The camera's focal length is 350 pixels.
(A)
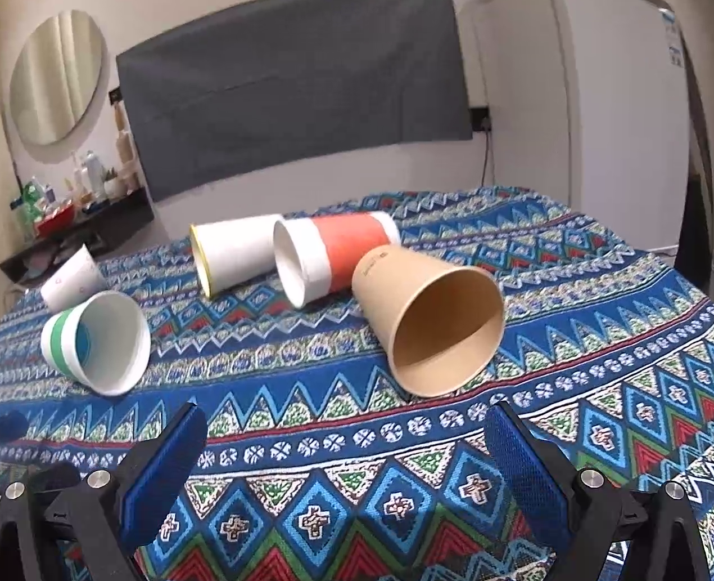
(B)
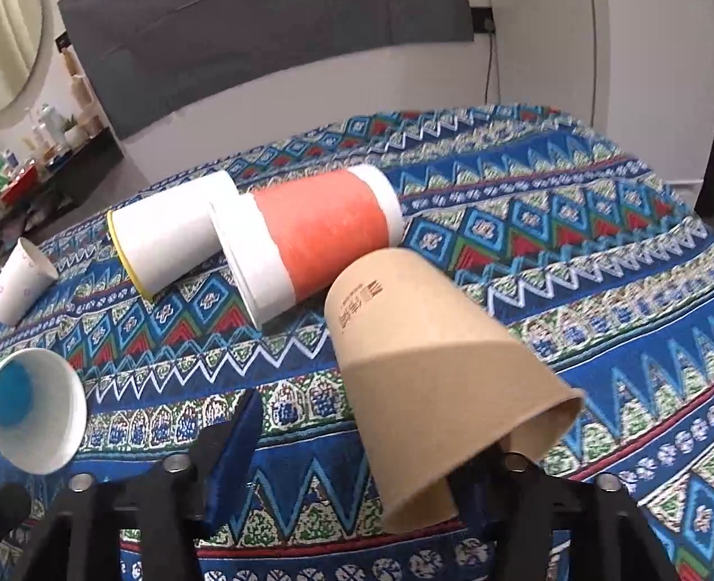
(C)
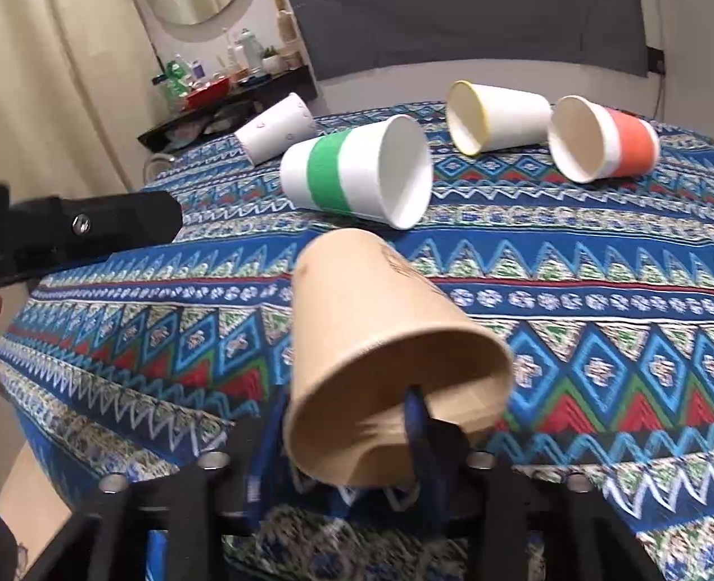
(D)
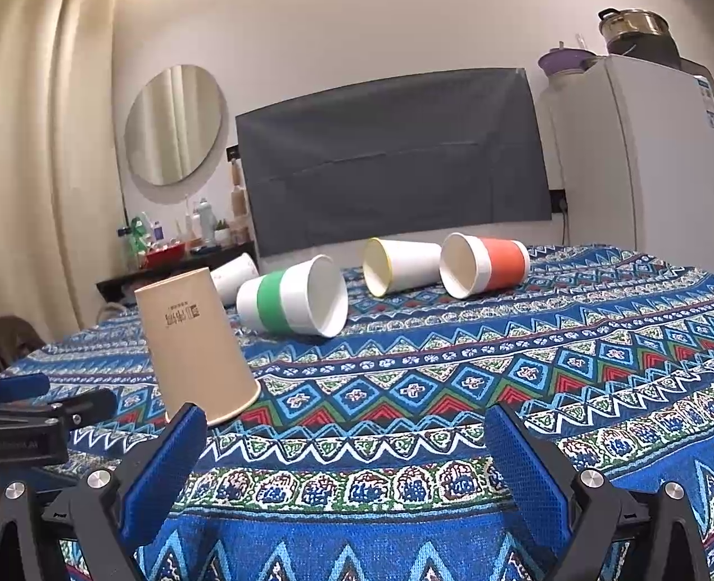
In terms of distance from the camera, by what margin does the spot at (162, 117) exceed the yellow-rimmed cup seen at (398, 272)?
874 mm

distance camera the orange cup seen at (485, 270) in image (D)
340 mm

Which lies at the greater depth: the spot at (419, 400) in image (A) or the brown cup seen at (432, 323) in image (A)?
The brown cup seen at (432, 323) in image (A)

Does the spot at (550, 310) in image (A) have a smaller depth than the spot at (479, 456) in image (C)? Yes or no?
No

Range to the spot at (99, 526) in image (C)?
45 mm

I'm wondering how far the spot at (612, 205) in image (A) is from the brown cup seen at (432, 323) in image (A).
759 mm

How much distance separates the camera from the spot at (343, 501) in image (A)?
131 mm

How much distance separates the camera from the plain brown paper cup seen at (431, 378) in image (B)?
83 mm

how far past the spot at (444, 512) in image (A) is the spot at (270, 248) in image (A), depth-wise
200 mm

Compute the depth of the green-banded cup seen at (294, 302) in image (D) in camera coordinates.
289 mm

